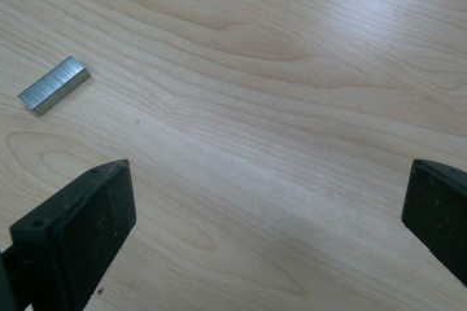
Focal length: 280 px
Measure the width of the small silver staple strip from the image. 15 mm
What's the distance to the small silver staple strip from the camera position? 154 mm
